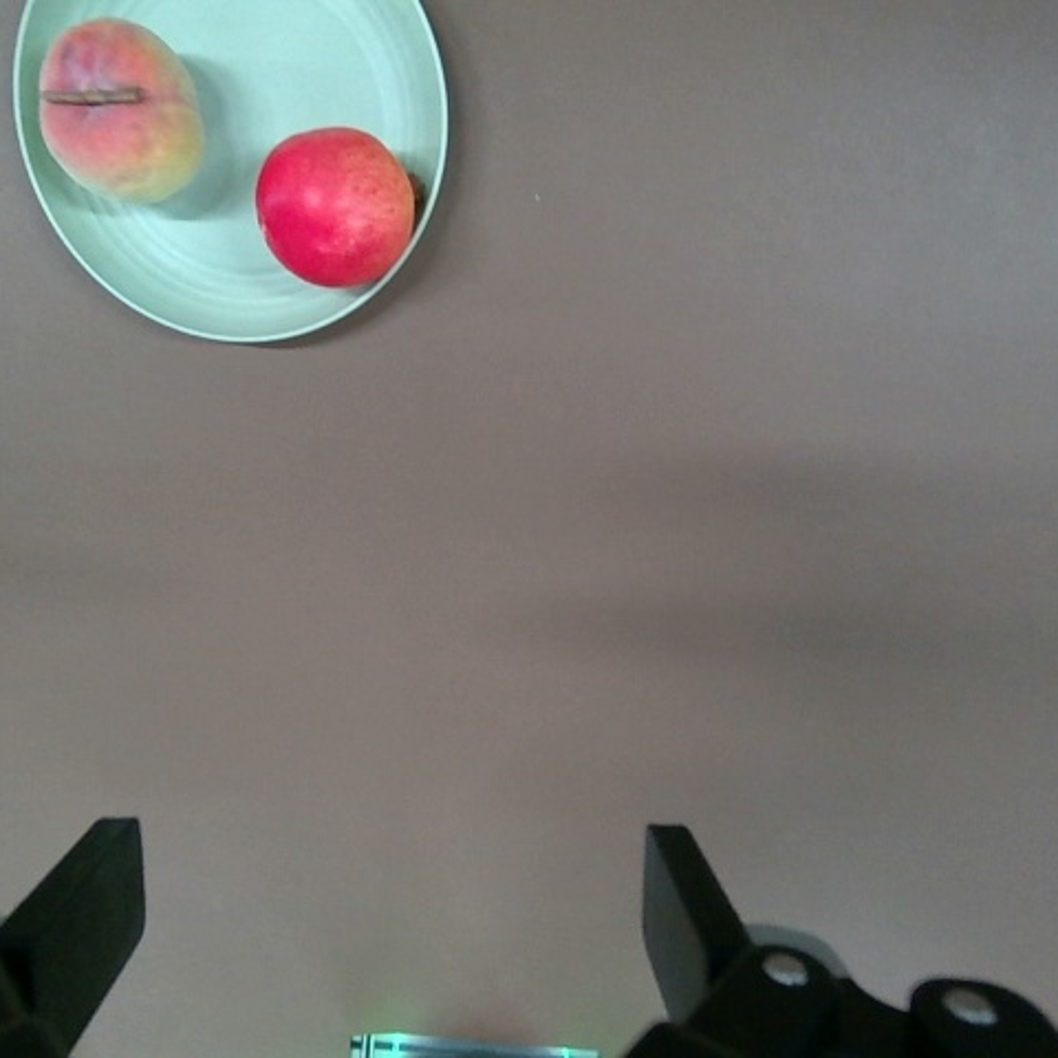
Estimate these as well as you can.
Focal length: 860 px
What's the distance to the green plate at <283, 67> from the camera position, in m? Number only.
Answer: 0.457
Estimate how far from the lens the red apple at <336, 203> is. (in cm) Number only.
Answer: 41.6
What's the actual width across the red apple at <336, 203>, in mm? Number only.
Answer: 79
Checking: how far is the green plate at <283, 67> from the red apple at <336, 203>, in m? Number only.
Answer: 0.105
